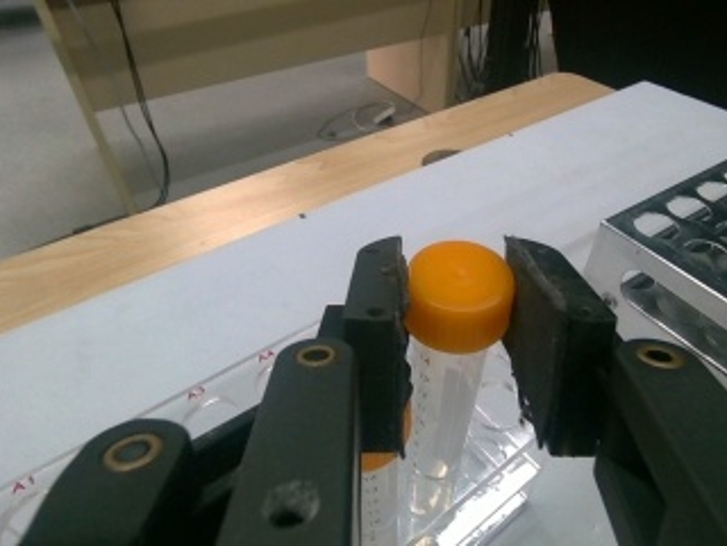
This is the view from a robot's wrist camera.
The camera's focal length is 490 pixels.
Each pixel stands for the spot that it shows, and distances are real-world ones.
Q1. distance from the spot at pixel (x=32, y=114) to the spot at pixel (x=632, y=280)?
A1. 2.51 meters

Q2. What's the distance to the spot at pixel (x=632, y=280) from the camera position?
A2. 0.21 meters

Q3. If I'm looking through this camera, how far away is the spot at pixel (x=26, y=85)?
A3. 2.37 meters

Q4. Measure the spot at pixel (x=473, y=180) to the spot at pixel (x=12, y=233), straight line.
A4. 1.60 meters

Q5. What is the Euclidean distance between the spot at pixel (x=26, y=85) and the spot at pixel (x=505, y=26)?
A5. 2.20 meters

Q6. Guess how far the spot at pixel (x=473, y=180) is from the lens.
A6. 0.37 meters

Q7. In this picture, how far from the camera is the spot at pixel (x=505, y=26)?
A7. 1.31 meters

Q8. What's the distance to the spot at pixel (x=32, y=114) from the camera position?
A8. 2.13 meters

